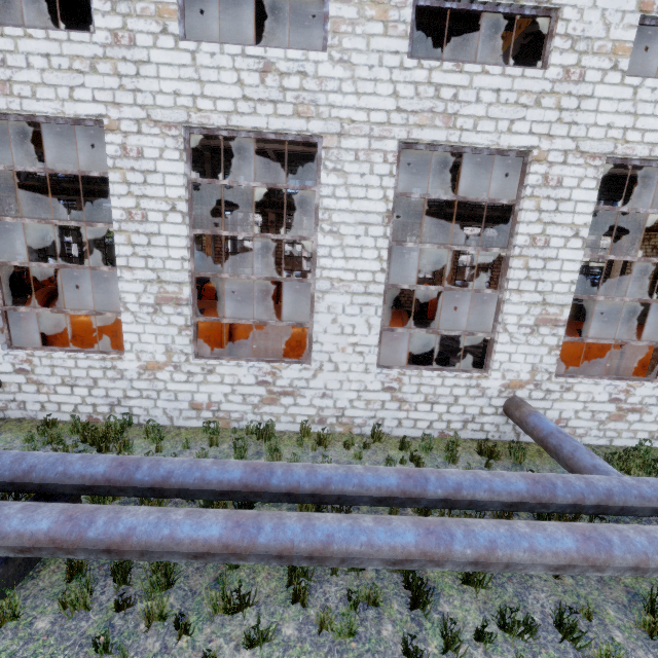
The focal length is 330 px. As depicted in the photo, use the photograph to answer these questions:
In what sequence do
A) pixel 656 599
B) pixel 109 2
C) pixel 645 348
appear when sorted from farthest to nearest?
pixel 645 348
pixel 109 2
pixel 656 599

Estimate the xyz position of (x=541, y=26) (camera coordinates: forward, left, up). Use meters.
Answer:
(8.51, -5.49, 7.83)

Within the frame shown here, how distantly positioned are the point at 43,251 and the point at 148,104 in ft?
84.0

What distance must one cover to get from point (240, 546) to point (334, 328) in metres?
4.88

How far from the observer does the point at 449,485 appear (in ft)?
16.6

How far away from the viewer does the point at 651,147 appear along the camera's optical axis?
23.1ft

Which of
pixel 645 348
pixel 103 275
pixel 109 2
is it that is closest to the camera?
pixel 109 2

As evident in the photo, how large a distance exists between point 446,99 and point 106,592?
10135 mm

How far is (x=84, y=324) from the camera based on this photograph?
1068cm

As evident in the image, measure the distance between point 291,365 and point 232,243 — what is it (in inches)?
808

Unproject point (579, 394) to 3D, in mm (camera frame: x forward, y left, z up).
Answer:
(8398, -6391, -1667)

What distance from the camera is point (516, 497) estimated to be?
5.05 m

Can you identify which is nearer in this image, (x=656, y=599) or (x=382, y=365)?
(x=656, y=599)

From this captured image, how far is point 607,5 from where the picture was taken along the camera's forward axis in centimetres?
642

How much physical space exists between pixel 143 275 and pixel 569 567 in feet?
29.5

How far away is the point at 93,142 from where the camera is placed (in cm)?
2302

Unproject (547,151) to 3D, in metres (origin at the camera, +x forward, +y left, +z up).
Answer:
(7.03, -4.67, 3.79)

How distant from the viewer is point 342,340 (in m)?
7.96

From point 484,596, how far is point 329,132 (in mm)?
8489

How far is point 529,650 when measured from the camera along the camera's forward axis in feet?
13.3

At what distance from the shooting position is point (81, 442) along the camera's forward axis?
7.41m

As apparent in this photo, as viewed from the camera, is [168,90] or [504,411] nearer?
[168,90]

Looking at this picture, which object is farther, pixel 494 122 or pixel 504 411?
pixel 504 411
